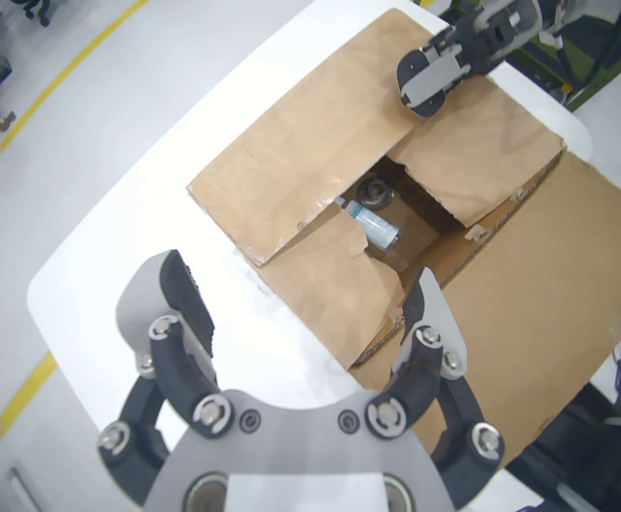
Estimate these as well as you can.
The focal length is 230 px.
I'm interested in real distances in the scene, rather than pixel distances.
distance from point (183,58) to point (99,273)? Reply in plain English.
My estimate is 1458 mm.
Assess if point (449,76) is at a larger distance from the camera than point (99,273). Answer yes or no.
No.
Distance of point (183,58) from the lens? Reply in plain English.
Roughly 1246 mm from the viewpoint.
In this picture, how far from the camera is point (480,376)? Reply in plain English.
Point (480,376) sits about 173 mm away.
Is point (500,379) less than 94 mm away from where the picture was taken? Answer yes or no.
No.
Figure out the depth difference between point (151,22) and the closer point (440,269)
Reply in plain English.
Estimated 1097 mm.
